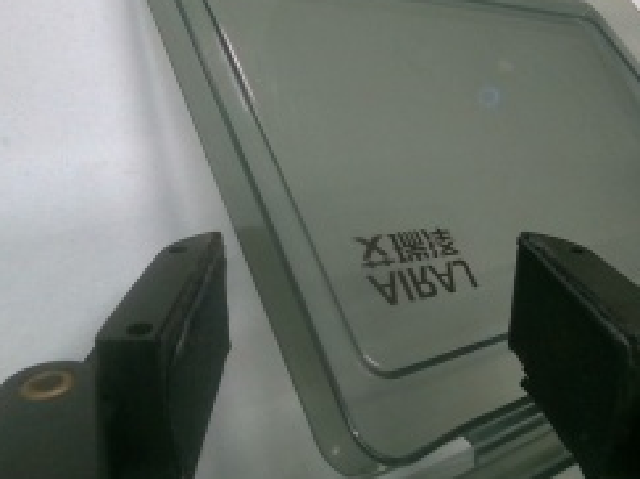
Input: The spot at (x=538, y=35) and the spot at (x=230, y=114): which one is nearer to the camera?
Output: The spot at (x=230, y=114)
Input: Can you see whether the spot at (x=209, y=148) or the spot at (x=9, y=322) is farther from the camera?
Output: The spot at (x=209, y=148)
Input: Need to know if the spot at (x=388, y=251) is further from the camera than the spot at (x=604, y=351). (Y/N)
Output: Y
